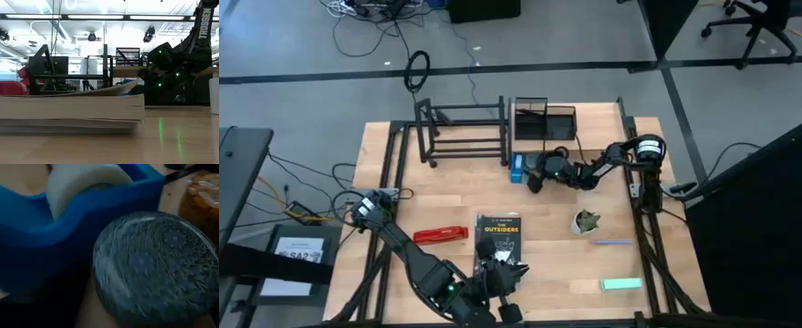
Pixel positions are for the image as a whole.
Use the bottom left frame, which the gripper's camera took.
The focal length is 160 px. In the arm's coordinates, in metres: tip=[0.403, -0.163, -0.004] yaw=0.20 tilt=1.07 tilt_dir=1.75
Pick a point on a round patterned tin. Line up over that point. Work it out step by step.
Round patterned tin: at (157, 267)
Spot straight below the gripper: (139, 267)
Offset right in the picture ≈ 0.002 m
Offset up in the picture ≈ -0.023 m
Picture right, in the arm's axes = (cos(yaw), sin(yaw)) = (cos(0.20), sin(0.20)) = (0.980, 0.199)
Picture up, in the arm's axes = (-sin(yaw), cos(yaw)) = (-0.199, 0.980)
Move = offset right * picture right + offset up * picture up = 0.002 * (0.980, 0.199) + (-0.023) * (-0.199, 0.980) = (0.007, -0.022) m
Target = tip + move = (0.403, -0.163) + (0.007, -0.022) = (0.410, -0.185) m
Distance to move = sqrt(0.007^2 + (-0.022)^2) = 0.023 m
Lined up to begin with (within 0.02 m)? 0.023 >= 0.02, so no
